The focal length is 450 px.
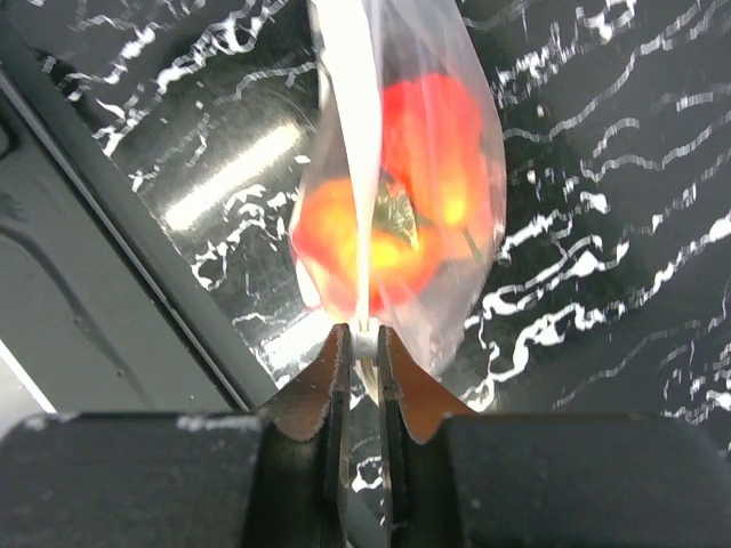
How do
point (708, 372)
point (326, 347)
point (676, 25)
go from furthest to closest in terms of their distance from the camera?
point (708, 372), point (676, 25), point (326, 347)

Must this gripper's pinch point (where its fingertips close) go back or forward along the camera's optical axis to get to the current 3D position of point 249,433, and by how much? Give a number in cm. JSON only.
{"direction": "back", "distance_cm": 11.1}

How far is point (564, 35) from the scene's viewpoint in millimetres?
328

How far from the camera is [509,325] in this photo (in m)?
0.35

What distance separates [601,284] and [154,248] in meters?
0.35

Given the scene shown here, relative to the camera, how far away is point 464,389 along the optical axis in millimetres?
356

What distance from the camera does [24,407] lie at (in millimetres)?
360

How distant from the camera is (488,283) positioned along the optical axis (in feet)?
1.14

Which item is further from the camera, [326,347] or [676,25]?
[676,25]

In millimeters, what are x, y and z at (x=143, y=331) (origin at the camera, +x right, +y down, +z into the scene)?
(-180, 42, 353)

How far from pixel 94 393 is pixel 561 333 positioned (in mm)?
376

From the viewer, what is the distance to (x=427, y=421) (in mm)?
75

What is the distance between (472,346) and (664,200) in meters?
0.18

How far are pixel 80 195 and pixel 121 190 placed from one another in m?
0.03

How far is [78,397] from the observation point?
1.175 feet

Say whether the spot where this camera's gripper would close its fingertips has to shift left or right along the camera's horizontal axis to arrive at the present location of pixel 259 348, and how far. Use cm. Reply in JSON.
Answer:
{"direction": "left", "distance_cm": 8.6}

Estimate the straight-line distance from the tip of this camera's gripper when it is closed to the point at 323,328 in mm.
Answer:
208

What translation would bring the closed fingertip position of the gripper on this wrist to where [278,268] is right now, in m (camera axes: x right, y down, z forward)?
(-0.070, -0.027, 0.200)

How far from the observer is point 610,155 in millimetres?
336

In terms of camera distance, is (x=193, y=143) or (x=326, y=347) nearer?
(x=326, y=347)

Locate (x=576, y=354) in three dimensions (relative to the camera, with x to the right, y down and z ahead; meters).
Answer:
(0.163, 0.060, 0.352)

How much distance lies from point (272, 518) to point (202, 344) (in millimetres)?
335

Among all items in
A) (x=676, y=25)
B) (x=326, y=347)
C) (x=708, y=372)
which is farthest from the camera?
(x=708, y=372)

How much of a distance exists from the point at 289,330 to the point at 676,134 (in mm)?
332

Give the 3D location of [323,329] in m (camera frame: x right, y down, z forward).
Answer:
(-0.037, 0.040, 0.354)

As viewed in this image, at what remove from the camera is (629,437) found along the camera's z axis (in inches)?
1.28
